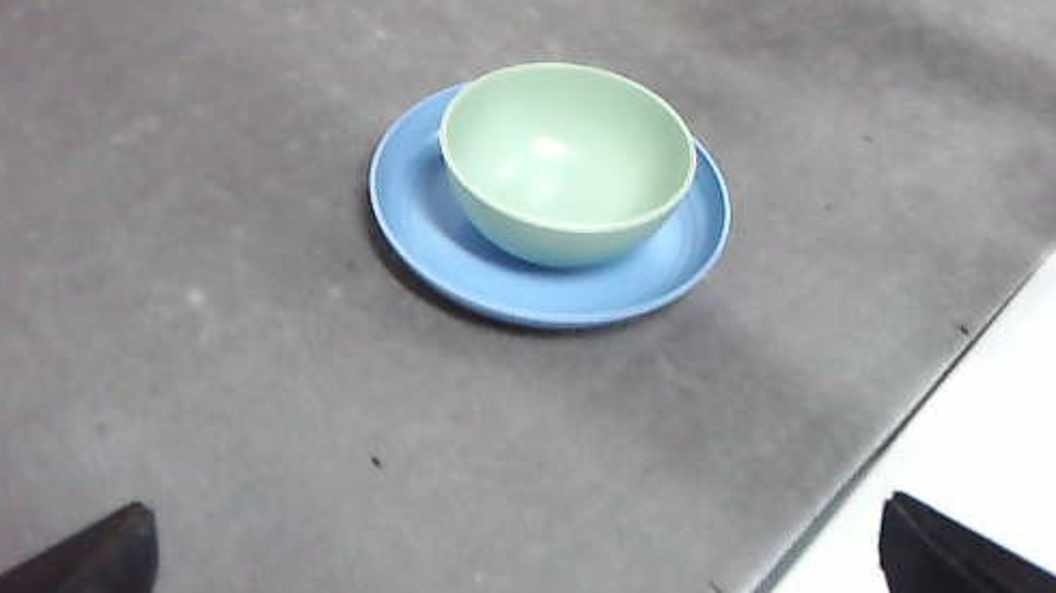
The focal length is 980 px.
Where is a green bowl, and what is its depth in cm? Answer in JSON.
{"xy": [572, 160], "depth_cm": 56.5}
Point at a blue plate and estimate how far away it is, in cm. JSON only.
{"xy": [427, 229], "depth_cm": 52.9}
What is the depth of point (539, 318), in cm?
48.2
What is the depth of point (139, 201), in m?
0.538
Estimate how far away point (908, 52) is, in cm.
70.5
